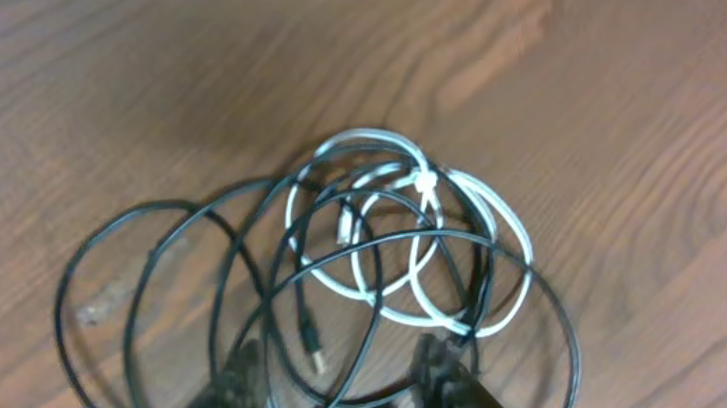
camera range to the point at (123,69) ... 0.30 metres
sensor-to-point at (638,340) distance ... 0.30 metres
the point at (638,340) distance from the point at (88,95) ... 0.40 metres
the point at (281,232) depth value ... 0.29 metres
